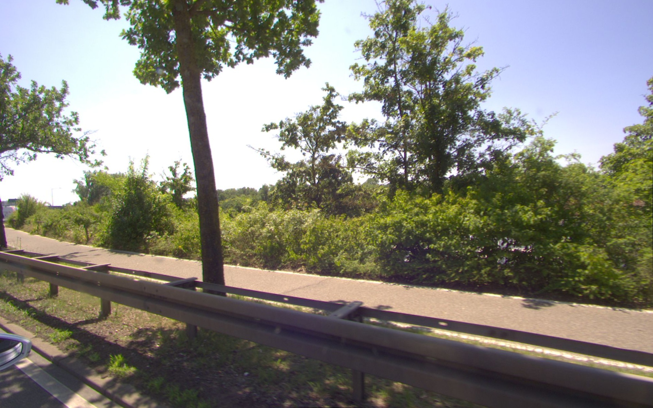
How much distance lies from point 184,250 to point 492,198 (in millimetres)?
8058

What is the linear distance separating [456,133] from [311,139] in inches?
304

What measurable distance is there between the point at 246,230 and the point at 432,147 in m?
5.24

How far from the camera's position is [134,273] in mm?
7707

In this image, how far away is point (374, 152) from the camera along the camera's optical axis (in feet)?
30.1

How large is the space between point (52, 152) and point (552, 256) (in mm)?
15535

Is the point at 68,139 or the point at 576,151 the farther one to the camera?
the point at 68,139

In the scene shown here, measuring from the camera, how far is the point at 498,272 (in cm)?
515

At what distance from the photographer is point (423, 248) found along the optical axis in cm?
668

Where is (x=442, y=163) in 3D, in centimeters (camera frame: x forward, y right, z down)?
(821, 285, -111)

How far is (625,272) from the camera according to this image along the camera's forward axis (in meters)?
4.62

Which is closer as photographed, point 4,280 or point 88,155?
point 4,280

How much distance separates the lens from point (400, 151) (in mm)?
8708

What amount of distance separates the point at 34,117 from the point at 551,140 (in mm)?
14330

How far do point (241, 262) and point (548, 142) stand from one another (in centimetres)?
684

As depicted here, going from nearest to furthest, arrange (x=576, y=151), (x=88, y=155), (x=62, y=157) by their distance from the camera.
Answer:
(x=576, y=151), (x=62, y=157), (x=88, y=155)

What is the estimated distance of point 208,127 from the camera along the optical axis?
4360mm

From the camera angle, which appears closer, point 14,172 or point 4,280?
point 4,280

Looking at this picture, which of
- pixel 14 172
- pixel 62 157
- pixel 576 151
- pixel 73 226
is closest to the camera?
pixel 576 151

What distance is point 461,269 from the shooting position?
216 inches

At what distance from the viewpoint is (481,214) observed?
5.79m

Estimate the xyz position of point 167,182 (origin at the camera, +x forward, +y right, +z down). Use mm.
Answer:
(19117, -9127, -1533)

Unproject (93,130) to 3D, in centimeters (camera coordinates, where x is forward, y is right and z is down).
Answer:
(1201, -839, -276)
